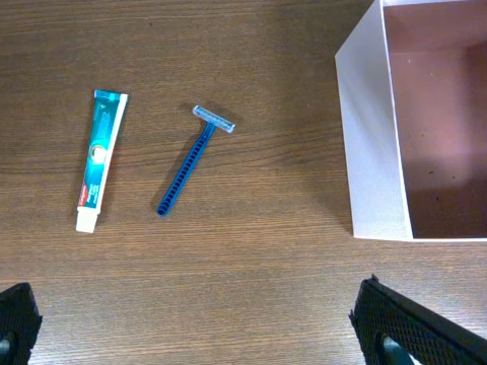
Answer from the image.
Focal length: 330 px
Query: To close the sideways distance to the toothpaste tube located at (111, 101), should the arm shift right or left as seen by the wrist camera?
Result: left
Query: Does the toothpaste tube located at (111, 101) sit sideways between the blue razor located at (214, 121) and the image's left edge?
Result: yes
